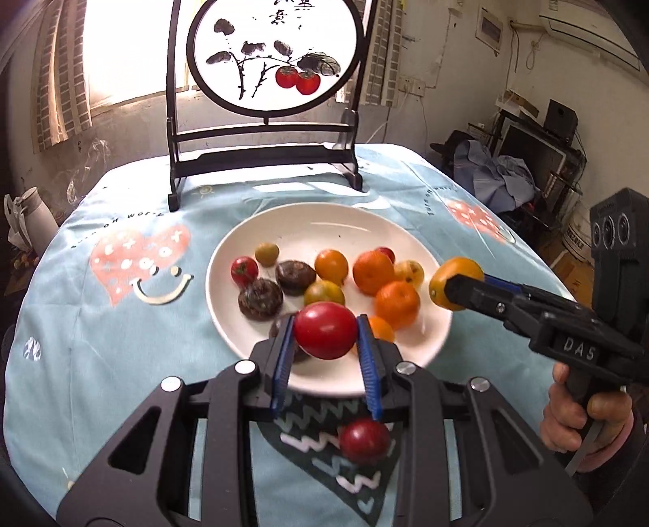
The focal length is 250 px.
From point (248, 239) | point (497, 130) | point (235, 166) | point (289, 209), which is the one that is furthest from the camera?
point (497, 130)

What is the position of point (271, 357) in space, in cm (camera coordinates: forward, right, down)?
(8.7, -2.0, 3.8)

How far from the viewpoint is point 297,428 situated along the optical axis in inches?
6.45

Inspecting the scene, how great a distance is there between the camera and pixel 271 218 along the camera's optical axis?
0.313 m

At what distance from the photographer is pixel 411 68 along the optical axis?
0.924m

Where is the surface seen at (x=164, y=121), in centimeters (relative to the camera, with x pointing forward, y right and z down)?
(74.6, -64.8, -55.1)

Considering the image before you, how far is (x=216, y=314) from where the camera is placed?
0.192 m

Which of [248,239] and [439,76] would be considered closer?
[248,239]

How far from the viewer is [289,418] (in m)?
0.168

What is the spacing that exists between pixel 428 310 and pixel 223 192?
0.360 metres

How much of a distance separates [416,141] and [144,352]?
1.420 metres

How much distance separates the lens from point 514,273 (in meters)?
0.326

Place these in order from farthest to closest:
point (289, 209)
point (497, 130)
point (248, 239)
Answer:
point (497, 130) → point (289, 209) → point (248, 239)

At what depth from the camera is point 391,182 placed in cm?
49.9

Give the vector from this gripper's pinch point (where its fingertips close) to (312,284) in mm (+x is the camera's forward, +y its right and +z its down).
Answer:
(98, -11, -10)

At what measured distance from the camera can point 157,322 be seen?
0.666ft

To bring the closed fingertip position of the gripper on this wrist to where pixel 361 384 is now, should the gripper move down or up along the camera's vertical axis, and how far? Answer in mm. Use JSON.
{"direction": "down", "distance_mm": 69}

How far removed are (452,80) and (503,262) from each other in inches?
50.23

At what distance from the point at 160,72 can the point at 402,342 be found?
113.7 cm

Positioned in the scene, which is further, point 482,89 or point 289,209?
point 482,89

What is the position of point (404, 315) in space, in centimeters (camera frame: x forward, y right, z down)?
(22.0, 7.4, 5.4)

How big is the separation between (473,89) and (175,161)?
1594 mm

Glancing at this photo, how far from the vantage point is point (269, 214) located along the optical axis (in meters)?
0.313

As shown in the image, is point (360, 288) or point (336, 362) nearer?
point (336, 362)

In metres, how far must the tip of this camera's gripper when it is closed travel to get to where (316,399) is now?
0.097

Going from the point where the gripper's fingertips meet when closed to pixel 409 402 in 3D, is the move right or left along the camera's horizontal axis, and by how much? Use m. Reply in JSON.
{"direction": "right", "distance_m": 0.027}

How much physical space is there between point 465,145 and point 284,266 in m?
1.166
